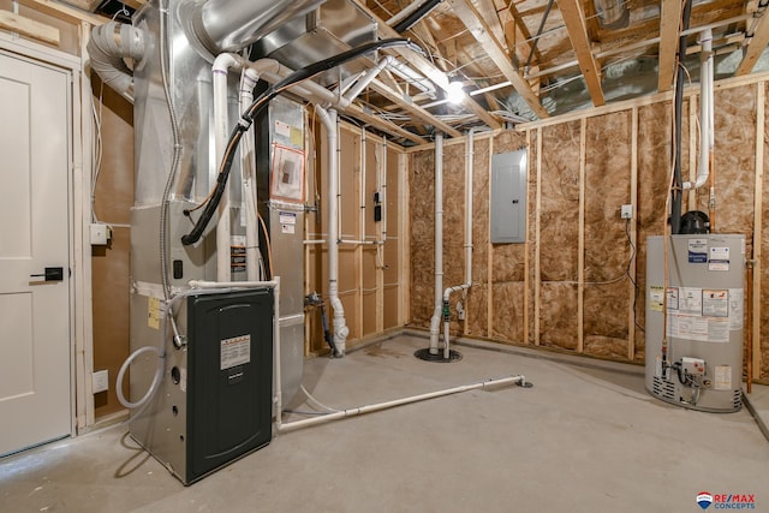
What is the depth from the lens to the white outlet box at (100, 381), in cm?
212.5
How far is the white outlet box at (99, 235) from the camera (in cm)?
209.0
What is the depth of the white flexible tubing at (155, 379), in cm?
174.6
